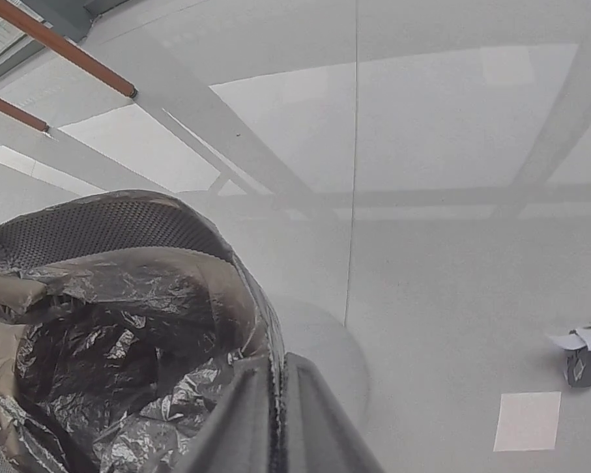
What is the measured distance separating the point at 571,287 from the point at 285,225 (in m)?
0.301

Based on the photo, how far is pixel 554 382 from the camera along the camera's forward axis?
0.873 ft

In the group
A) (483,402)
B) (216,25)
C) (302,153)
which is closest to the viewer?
(483,402)

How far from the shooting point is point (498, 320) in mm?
293

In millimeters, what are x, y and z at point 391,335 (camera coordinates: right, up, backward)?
(94, -98, -324)

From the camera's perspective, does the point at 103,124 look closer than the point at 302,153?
No

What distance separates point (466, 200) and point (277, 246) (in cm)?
20.5

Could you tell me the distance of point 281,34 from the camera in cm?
43.1

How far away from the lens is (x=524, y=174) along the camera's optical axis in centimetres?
30.1

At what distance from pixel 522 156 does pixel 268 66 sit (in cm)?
33.5

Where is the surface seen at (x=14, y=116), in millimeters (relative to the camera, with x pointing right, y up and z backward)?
(-599, 236, -551)

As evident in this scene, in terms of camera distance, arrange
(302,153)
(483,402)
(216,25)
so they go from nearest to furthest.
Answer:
(483,402) < (302,153) < (216,25)

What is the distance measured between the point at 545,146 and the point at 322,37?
0.998ft

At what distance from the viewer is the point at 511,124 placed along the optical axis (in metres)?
0.309

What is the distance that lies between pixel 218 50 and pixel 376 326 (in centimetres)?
44.8

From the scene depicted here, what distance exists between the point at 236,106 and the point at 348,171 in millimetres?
188

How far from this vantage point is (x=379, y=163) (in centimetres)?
35.2

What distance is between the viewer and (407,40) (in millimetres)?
361

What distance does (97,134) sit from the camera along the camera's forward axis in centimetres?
54.3

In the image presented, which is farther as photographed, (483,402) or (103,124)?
(103,124)

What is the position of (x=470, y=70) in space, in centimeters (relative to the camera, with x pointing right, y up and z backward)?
(20.1, 18.1, -33.0)

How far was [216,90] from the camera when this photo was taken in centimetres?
45.3

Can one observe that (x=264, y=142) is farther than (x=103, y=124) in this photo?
No
